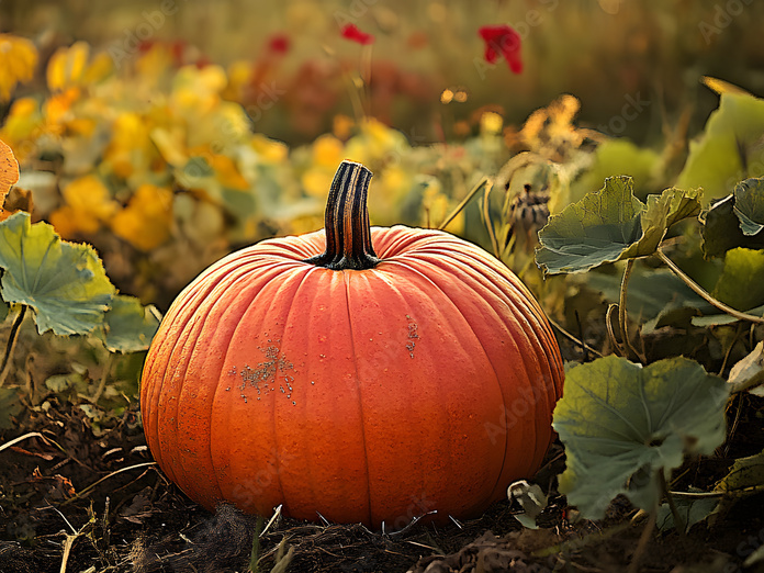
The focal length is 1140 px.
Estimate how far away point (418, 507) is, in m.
0.894
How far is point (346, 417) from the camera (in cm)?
86.5
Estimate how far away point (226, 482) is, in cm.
91.4
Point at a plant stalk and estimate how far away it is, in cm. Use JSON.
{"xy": [710, 298], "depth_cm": 84.9}
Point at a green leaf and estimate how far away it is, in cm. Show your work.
Position in the image: (635, 428)
Edges: (560, 476), (720, 378)
Apparent span = √((720 − 560)² + (476 − 378)²) = 188 px
True span ≈ 12.7 cm
Depth = focal length × true span ÷ apparent span = 1140 × 12.7 ÷ 188 = 77.0 cm
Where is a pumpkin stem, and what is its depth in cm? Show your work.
Position in the image: (348, 221)
Edges: (345, 268), (351, 160)
Apparent span = √((351 − 345)² + (268 − 160)²) = 108 px
True span ≈ 8.9 cm
Depth = focal length × true span ÷ apparent span = 1140 × 8.9 ÷ 108 = 93.9 cm
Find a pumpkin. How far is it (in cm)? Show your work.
Position in the image: (351, 374)
Edges: (141, 388), (559, 364)
Apparent span = √((559 − 141)² + (388 − 364)²) = 419 px
True span ≈ 32.8 cm
Depth = focal length × true span ÷ apparent span = 1140 × 32.8 ÷ 419 = 89.2 cm
